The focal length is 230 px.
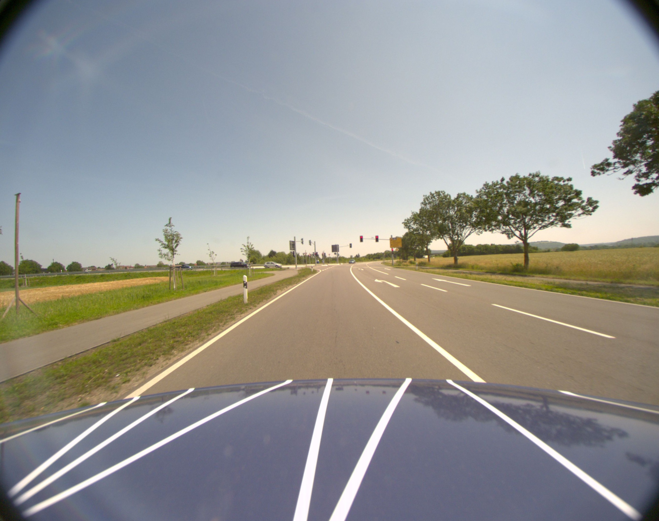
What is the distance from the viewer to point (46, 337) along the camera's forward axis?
662cm

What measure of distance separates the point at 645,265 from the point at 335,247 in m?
59.7

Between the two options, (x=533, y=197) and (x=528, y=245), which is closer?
(x=533, y=197)

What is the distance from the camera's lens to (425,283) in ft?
47.1

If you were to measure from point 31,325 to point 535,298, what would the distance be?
57.9 feet

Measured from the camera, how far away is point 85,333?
6.61m

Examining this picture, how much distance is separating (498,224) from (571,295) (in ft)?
45.7

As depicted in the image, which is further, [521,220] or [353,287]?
[521,220]

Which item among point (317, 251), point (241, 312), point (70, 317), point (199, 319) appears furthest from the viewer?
point (317, 251)

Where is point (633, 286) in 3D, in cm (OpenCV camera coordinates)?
(1618, 125, 1238)

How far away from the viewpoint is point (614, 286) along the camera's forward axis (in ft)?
41.6

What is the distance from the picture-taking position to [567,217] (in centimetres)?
1950

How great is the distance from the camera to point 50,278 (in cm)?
4706

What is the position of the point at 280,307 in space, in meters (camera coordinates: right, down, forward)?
(-1.80, 1.60, 8.27)

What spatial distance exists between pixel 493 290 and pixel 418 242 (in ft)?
176

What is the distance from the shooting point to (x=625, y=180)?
12123 millimetres

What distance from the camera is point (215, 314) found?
7.34 m

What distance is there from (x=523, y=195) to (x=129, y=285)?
39.1m

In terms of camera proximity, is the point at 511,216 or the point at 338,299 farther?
the point at 511,216

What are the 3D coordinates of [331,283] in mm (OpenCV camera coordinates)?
(79, 1392, 16153)

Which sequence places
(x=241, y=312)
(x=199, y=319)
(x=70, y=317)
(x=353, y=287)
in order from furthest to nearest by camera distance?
(x=353, y=287) → (x=70, y=317) → (x=241, y=312) → (x=199, y=319)

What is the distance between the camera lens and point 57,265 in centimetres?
6275

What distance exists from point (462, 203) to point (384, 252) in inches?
1388
